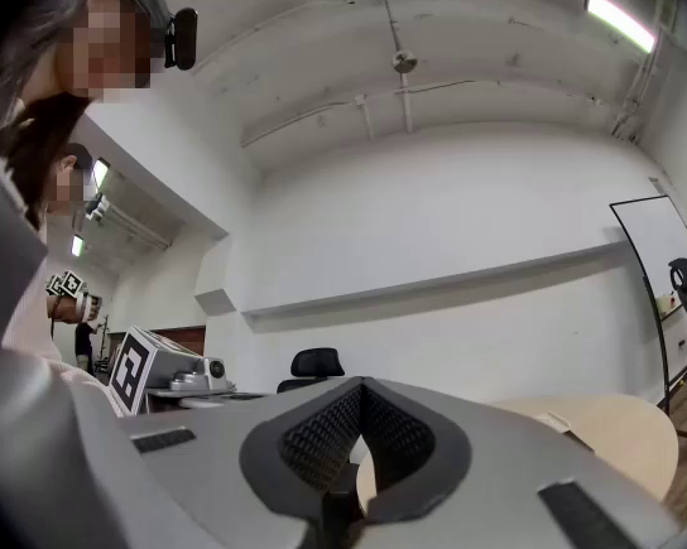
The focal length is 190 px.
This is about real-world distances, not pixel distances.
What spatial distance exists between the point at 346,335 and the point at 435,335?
53.3 centimetres

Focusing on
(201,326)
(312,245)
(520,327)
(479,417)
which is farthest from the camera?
(201,326)

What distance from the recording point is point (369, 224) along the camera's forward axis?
123.3 cm

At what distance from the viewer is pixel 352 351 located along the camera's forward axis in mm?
1109

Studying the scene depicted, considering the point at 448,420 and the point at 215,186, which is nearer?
the point at 448,420

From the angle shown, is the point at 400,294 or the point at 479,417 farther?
the point at 400,294

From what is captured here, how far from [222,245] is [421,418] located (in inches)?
67.67

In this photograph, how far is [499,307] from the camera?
902 mm

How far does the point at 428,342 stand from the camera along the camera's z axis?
982mm

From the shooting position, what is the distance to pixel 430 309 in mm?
1044

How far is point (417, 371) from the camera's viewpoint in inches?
37.25

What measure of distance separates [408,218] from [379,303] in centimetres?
57.5

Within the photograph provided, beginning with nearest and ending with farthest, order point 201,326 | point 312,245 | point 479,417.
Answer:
point 479,417 → point 312,245 → point 201,326

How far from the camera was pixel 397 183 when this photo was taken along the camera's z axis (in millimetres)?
1298

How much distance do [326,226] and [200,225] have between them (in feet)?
3.412

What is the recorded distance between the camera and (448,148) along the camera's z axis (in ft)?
4.245

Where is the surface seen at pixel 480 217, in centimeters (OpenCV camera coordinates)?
(85.0, -36.4, 99.2)

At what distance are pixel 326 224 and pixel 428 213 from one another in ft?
2.328

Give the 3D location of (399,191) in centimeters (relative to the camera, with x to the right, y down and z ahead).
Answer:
(39.4, -60.1, 126.2)

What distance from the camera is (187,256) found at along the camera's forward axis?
202.0cm

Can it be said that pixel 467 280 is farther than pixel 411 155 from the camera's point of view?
No

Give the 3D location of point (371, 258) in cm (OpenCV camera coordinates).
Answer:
(17.0, -9.9, 113.0)

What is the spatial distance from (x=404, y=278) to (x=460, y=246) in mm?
381
